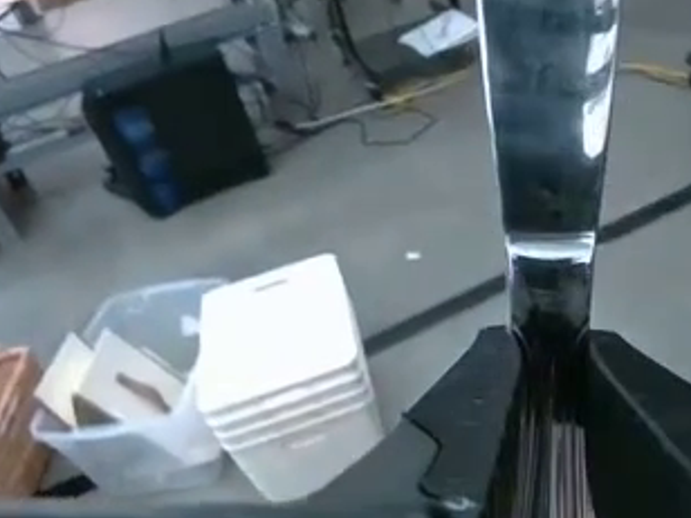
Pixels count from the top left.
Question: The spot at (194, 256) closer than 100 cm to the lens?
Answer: No.

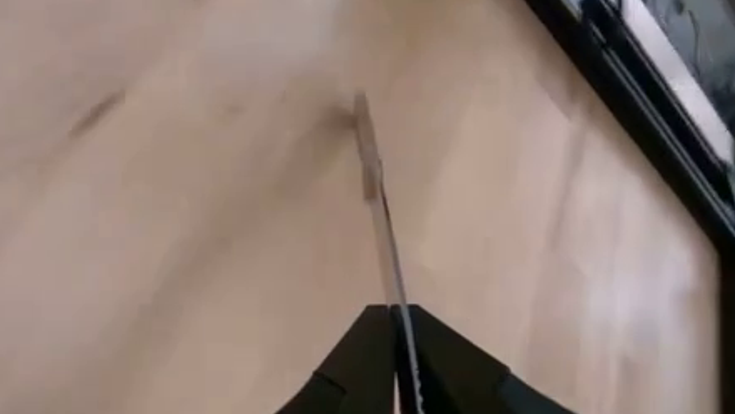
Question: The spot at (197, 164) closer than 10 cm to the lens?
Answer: No.

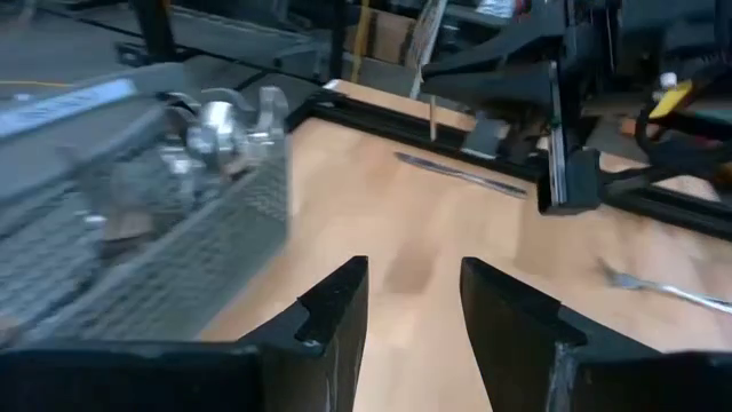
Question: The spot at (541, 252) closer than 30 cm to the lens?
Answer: No.

